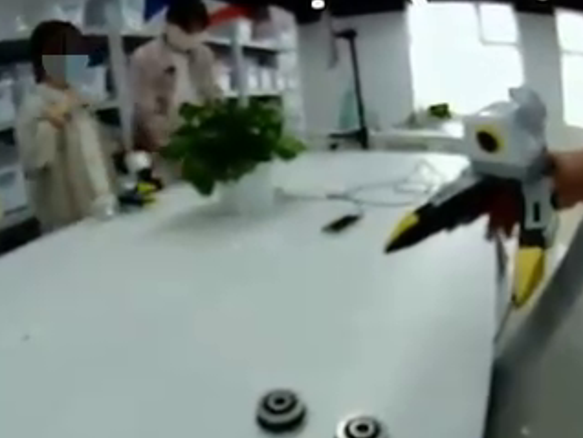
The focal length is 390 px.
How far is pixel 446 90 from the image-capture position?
14.630 feet

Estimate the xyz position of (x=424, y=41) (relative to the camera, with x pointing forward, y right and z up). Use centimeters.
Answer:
(445.9, 174.3, 232.0)

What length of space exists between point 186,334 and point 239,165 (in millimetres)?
535

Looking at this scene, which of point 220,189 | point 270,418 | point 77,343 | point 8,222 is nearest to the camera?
point 270,418

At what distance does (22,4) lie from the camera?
2176 millimetres

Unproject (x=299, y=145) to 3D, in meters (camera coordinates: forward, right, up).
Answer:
(0.951, 0.023, 0.181)

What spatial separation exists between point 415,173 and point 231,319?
3.515 feet

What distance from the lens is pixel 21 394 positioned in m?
0.337

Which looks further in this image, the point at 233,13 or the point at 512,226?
the point at 233,13

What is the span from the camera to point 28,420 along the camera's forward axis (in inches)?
11.76

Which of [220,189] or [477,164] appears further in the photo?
[220,189]

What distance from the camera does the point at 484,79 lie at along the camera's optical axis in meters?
4.247

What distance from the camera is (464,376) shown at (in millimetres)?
347

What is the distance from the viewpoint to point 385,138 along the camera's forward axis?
3.559m

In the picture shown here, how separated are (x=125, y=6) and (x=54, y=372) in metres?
2.890

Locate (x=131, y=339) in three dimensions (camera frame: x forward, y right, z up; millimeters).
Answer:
(454, -206, -153)

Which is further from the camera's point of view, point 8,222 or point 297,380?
point 8,222

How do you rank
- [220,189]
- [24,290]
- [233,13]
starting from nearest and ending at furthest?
[24,290] → [220,189] → [233,13]

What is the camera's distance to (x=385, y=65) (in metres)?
4.704

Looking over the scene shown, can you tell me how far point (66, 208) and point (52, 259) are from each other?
0.539 m

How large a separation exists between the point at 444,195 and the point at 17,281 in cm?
83.4

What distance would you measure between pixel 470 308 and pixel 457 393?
170 mm

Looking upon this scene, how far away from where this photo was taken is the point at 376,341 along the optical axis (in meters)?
0.420
